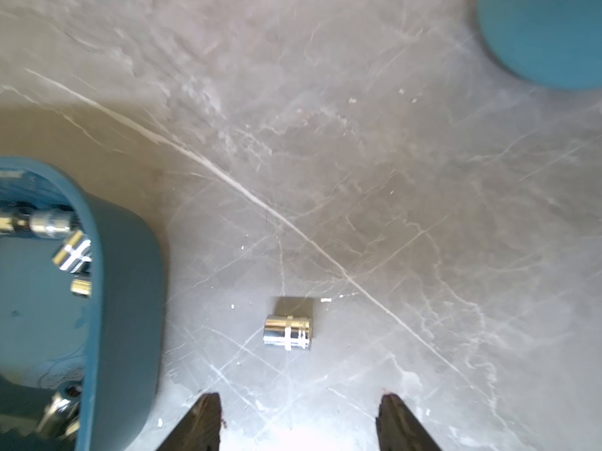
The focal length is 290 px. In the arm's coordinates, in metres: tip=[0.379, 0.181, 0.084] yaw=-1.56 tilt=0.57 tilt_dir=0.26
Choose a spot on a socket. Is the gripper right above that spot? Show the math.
Socket: at (287, 332)
Going straight down, the gripper lands at: (312, 350)
Gap right in the image ≈ -0.014 m
Gap up in the image ≈ 0.010 m
Image right, in the arm's axes = (cos(yaw), sin(yaw)) = (cos(-1.56), sin(-1.56)) = (0.011, -1.000)
Image up, in the arm's axes = (-sin(yaw), cos(yaw)) = (1.000, 0.011)
Move = gap right × image right + gap up × image up = -0.014 × (0.011, -1.000) + 0.010 × (1.000, 0.011) = (0.010, 0.014) m
Goal = tip + move = (0.379, 0.181) + (0.010, 0.014) = (0.389, 0.195) m
Distance to move = √(0.010² + 0.014²) = 0.017 m
Lined up (within 0.02 m)? 0.017 < 0.02, so yes
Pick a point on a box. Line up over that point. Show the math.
Box: at (126, 278)
Going straight down, the gripper lands at: (312, 350)
Gap right in the image ≈ -0.086 m
Gap up in the image ≈ 0.039 m
Image right, in the arm's axes = (cos(yaw), sin(yaw)) = (cos(-1.56), sin(-1.56)) = (0.011, -1.000)
Image up, in the arm's axes = (-sin(yaw), cos(yaw)) = (1.000, 0.011)
Move = gap right × image right + gap up × image up = -0.086 × (0.011, -1.000) + 0.039 × (1.000, 0.011) = (0.038, 0.086) m
Goal = tip + move = (0.379, 0.181) + (0.038, 0.086) = (0.417, 0.267) m
Distance to move = √(0.038² + 0.086²) = 0.094 m
Lined up before moving (within 0.02 m)? 0.094 ≥ 0.02, so no
